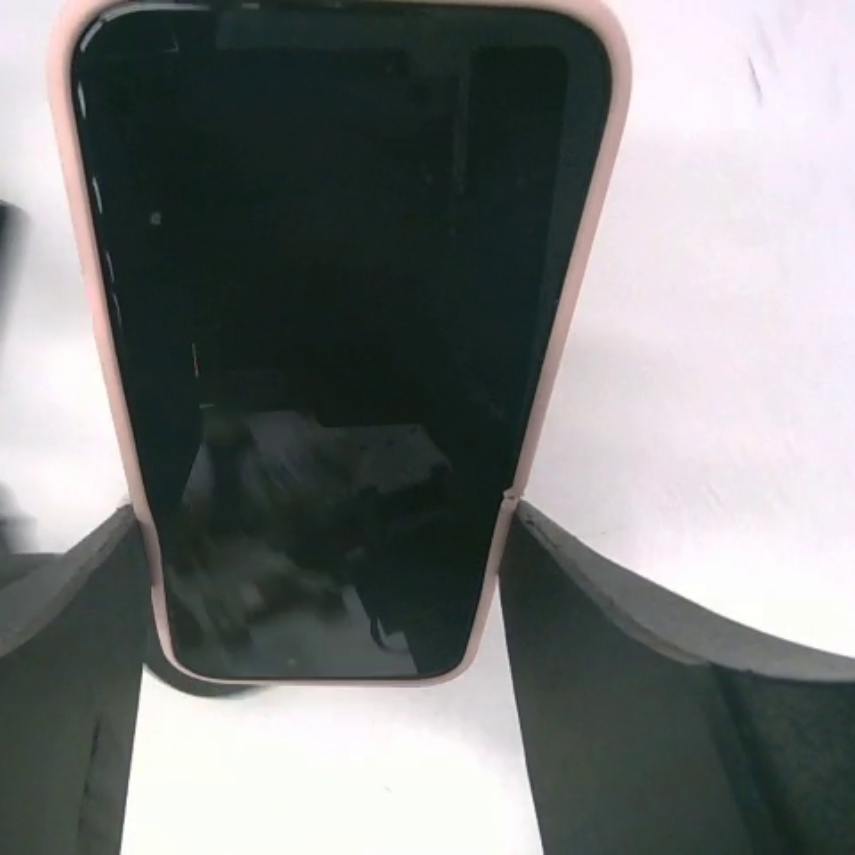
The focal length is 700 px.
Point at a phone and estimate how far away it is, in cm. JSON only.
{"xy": [328, 268], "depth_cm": 10.0}
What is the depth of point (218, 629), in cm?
14.5
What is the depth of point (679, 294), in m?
0.286
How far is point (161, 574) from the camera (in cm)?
13.6
